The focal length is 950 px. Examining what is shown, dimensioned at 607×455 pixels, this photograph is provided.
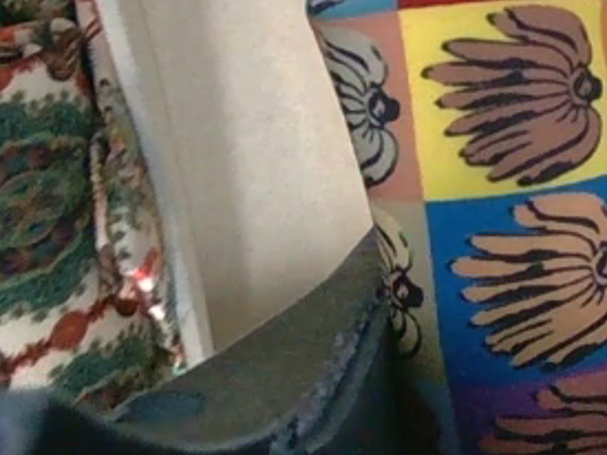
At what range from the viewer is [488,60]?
93mm

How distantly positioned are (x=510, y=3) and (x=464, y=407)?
0.140ft

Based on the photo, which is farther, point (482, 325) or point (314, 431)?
point (482, 325)

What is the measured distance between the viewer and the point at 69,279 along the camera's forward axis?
0.150 meters

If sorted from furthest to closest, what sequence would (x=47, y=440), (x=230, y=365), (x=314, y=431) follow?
1. (x=230, y=365)
2. (x=314, y=431)
3. (x=47, y=440)

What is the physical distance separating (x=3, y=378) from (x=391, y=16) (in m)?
0.081

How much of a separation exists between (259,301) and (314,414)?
15.1cm

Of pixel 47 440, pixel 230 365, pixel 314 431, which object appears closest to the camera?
pixel 47 440

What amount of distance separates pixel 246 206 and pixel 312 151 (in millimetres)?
19

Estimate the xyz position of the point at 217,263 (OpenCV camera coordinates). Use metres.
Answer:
(-0.018, 0.008, 0.222)

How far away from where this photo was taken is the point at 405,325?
0.101 metres

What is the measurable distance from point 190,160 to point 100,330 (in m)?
0.065

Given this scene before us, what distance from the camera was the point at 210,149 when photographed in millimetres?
212

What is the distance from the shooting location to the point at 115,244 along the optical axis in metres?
0.150

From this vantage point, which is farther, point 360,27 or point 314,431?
point 360,27

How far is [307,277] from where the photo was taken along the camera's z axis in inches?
8.94

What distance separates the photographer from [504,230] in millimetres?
97

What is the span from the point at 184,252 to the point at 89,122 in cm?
2.6

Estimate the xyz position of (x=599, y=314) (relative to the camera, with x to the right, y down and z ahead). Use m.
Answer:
(0.031, 0.010, 0.098)

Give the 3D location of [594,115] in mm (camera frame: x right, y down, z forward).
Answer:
(30, -11, 95)

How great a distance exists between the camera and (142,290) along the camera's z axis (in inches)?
6.09

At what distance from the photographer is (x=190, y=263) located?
17.2cm

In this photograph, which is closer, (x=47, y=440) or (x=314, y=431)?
(x=47, y=440)
